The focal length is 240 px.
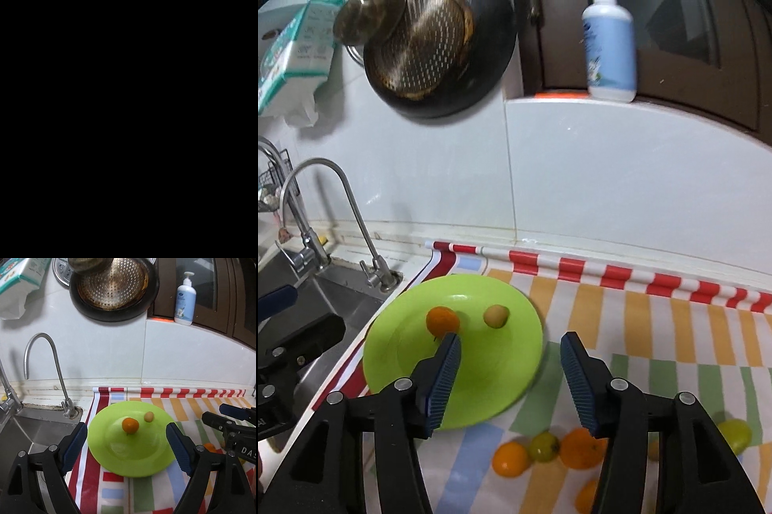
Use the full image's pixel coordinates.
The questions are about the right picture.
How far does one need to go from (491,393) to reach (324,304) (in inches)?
15.83

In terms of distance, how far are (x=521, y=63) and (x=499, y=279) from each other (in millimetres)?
326

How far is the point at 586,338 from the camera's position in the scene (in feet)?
0.881

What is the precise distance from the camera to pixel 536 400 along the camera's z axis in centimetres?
21.3

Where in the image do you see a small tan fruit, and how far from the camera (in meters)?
(495, 315), 0.280 meters

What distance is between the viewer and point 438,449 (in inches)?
6.69

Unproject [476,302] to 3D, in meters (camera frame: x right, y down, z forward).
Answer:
(-0.052, 0.060, 0.319)

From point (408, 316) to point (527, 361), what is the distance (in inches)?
6.81

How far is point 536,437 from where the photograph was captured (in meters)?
0.166

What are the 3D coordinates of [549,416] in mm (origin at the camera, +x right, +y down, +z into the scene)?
(34, 153, 197)

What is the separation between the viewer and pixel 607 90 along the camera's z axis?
0.216m

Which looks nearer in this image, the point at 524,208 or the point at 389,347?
the point at 389,347

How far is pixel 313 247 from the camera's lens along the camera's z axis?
440 mm

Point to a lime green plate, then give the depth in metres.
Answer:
[412,356], 0.256 metres

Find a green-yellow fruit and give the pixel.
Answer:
[544, 446]

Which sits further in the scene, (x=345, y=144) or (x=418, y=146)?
(x=345, y=144)

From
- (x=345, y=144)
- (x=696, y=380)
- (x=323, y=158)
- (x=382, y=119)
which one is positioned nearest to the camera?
(x=696, y=380)

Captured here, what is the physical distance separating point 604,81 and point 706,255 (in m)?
0.266

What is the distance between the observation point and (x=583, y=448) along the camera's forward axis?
0.470 feet

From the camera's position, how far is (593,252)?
0.333m
